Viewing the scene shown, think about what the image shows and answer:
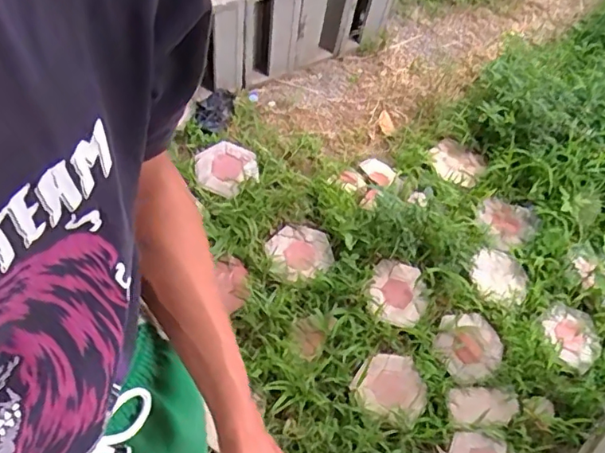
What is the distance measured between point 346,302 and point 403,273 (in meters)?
0.206

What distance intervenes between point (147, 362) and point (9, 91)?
0.324m

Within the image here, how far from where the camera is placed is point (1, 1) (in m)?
0.205

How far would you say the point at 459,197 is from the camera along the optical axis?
5.726 feet

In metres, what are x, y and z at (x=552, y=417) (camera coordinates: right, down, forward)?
(0.653, 0.500, 1.428)

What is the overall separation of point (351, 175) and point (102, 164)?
1526 mm

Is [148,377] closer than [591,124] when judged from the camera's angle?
Yes

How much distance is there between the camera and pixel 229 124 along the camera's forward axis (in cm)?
185.5

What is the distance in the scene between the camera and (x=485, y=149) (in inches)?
71.42

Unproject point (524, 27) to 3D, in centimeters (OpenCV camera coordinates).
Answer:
(86.6, -77.6, 220.4)

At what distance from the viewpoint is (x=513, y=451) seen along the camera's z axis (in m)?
1.427

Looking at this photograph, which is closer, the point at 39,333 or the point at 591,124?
the point at 39,333

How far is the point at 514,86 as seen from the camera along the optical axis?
1738 mm

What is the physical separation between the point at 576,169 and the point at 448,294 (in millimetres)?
582

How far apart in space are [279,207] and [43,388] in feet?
4.427

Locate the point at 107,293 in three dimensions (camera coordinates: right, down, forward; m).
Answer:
(-0.120, 0.041, 0.339)

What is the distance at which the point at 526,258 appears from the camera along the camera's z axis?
166.2 cm

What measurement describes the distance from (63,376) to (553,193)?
1.653 metres

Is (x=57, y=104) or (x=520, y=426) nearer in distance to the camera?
(x=57, y=104)

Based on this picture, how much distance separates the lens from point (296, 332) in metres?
1.488

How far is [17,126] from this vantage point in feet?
0.733

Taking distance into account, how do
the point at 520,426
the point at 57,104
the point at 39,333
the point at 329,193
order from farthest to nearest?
the point at 329,193 → the point at 520,426 → the point at 39,333 → the point at 57,104

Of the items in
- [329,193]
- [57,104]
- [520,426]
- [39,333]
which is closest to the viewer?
[57,104]
